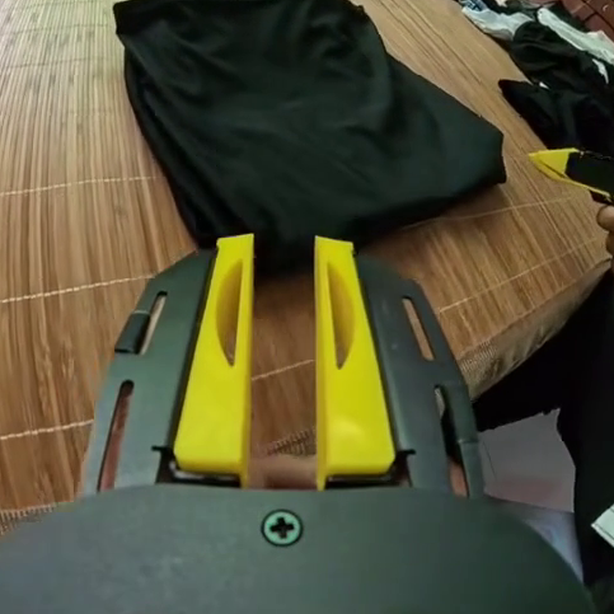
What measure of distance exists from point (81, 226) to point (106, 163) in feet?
0.238

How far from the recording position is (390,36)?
579 millimetres

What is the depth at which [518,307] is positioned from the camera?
0.409 meters

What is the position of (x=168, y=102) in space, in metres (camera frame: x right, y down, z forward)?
(-0.139, -0.202, 0.303)

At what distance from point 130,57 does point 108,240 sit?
22.8 cm

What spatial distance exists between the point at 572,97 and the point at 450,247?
800 mm

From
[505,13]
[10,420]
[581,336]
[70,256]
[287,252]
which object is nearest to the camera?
[10,420]

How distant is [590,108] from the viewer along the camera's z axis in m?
0.694

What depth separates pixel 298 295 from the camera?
0.309 m

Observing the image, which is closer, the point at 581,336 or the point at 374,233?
the point at 374,233

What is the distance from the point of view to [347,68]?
417 millimetres

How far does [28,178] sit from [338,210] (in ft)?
0.971

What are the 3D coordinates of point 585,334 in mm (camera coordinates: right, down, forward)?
(588, 81, 636)

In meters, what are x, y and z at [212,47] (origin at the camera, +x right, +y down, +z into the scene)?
(-0.105, -0.293, 0.329)

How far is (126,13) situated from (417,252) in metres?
0.434

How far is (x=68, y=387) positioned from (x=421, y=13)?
43.18 inches

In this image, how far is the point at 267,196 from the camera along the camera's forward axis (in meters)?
0.317

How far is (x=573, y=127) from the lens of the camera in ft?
2.274

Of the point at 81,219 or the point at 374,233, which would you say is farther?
the point at 374,233

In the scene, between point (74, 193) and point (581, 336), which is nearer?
point (74, 193)

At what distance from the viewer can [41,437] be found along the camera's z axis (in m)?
0.194

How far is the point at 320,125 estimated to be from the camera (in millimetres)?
373

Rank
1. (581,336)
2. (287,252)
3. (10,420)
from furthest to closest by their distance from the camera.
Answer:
(581,336)
(287,252)
(10,420)
